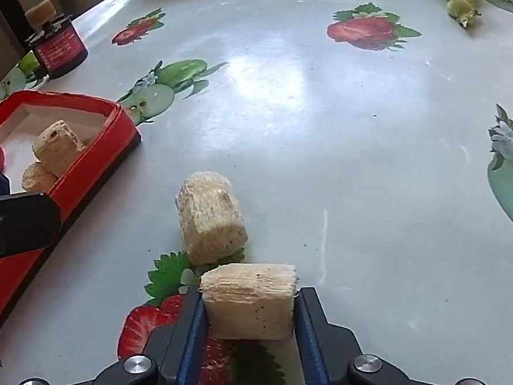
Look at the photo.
### how wide is the beige rough chunk at (247, 298), more than 1.5 in?
A: Yes
B: No
B

### How far back from the lens is the beige rough chunk at (247, 298)?
A: 2.2 in
B: 4.1 in
B

### What's the camera's distance to the red label?
A: 13.3 in
B: 8.8 in
A

